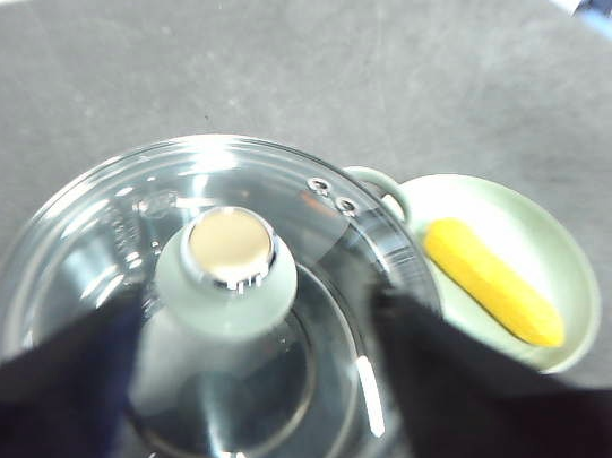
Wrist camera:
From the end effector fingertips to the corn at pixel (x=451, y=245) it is 0.345 m.
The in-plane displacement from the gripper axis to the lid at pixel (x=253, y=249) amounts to 0.002 m to the left and 0.035 m down.
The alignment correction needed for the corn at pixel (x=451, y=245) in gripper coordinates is 0.163 m to the right and 0.124 m down.
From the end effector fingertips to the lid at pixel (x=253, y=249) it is 0.101 m.
